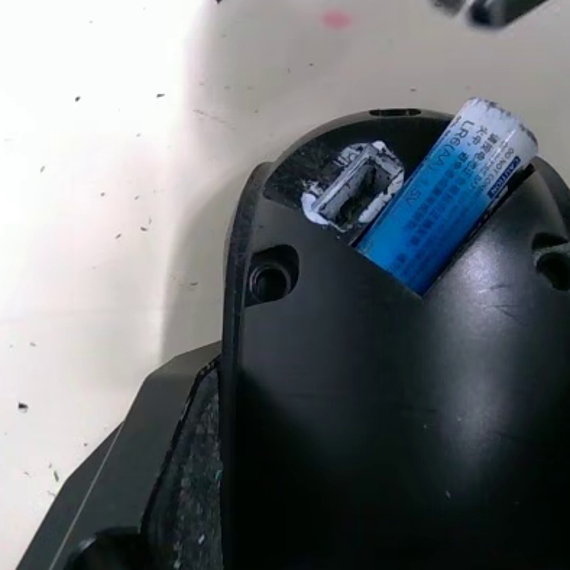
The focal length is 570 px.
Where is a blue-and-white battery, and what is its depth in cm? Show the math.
Position in the image: (488, 145)
Opposite edges: (417, 168), (480, 216)
Apparent size = √((480 − 417)² + (216 − 168)²) = 79 px
Physical size ≈ 1.2 cm
Depth = focal length × physical size ÷ apparent size = 570 × 1.2 ÷ 79 = 8.7 cm
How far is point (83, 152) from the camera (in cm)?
11.6
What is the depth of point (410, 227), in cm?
8.3
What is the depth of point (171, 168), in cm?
11.5
